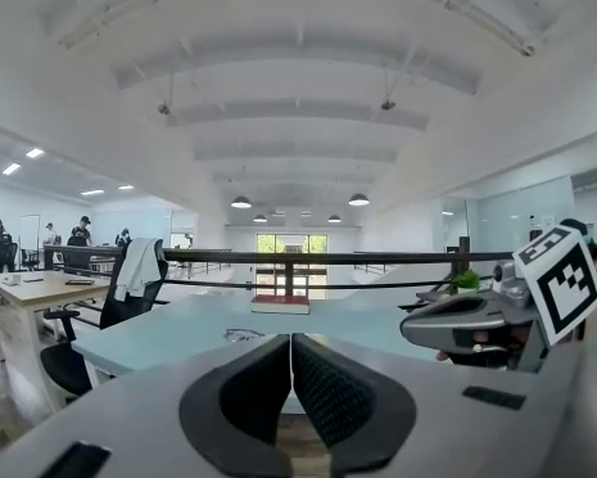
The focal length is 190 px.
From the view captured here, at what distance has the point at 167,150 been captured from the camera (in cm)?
344.5

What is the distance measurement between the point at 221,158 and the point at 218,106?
162.1cm

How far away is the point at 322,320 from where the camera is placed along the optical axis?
78.3cm

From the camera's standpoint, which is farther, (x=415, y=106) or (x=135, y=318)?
(x=415, y=106)

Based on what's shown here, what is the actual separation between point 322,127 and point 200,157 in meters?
3.115

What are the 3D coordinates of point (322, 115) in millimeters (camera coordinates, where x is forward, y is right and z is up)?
(3471, 499, 2466)

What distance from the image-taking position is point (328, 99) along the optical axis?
10.488 ft

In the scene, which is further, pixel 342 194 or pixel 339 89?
pixel 342 194

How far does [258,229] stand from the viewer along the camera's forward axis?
251.20 inches

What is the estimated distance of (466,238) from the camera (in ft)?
9.723

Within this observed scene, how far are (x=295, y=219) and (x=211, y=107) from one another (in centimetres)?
413.4

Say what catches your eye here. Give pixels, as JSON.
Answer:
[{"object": "glasses", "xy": [242, 334]}]

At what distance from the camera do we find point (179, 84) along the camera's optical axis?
2301mm

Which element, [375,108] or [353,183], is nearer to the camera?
[375,108]

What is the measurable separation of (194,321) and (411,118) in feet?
15.948

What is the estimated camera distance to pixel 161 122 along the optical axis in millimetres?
3021

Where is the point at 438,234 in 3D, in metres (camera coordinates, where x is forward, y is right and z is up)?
(4.162, 3.407, 0.120)

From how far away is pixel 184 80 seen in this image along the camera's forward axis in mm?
2261
